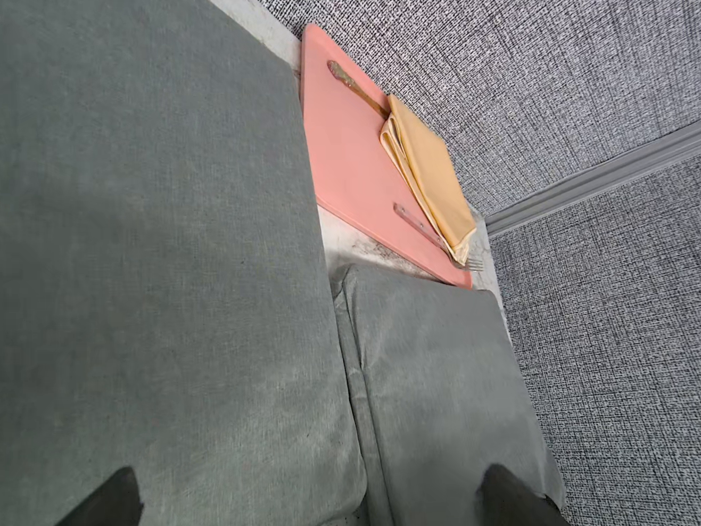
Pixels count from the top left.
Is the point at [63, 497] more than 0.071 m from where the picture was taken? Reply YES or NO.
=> YES
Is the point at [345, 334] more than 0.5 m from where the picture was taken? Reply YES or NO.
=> NO
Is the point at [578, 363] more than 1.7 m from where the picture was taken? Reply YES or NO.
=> NO
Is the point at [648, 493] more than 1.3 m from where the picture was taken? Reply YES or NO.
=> NO
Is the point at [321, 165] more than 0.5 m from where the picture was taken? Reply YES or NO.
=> NO
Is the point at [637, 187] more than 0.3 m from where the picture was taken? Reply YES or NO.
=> YES
